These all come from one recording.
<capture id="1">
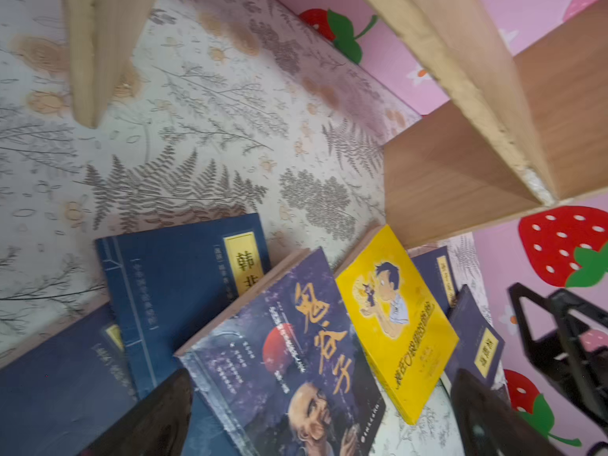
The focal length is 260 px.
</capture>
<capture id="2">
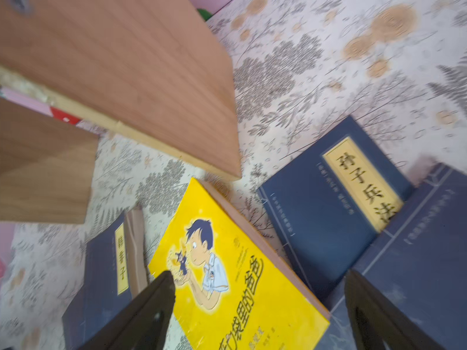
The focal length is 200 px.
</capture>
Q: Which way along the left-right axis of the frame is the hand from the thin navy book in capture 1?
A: Right
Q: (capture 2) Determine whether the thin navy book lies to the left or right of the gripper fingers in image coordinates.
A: Right
